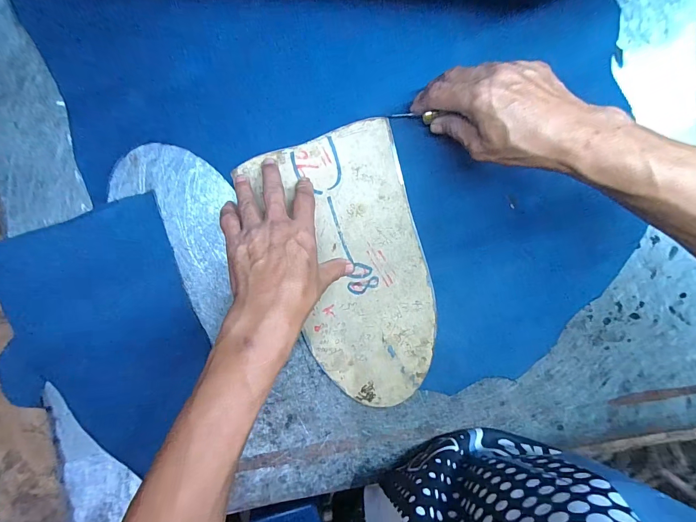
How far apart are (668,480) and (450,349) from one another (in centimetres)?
166.2

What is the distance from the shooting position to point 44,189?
1.100 feet

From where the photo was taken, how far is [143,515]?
21.2 cm

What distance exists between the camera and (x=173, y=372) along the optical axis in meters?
0.362

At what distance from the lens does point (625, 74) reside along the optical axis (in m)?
0.382

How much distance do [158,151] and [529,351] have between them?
1.514 ft

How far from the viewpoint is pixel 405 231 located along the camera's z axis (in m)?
0.375

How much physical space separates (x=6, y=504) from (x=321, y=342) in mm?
372

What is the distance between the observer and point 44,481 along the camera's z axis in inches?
14.83

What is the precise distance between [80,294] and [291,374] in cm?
22.7

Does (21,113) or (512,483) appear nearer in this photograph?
(512,483)

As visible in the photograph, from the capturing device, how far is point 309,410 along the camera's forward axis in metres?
0.392

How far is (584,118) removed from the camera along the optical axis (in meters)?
0.253

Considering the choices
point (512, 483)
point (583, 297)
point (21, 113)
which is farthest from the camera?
point (583, 297)

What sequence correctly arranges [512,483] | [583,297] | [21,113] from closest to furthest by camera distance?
[512,483] → [21,113] → [583,297]

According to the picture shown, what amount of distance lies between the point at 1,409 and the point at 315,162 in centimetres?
41.6

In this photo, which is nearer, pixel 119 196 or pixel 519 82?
pixel 519 82

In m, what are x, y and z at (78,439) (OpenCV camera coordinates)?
(-0.283, 0.187, 0.363)

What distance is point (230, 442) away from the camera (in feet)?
0.745

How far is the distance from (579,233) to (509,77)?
20.9cm

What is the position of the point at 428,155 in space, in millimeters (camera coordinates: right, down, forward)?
(85, -111, 366)

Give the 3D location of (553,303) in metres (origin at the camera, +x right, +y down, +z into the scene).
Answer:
(0.240, 0.049, 0.404)

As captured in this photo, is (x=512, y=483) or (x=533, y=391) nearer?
(x=512, y=483)
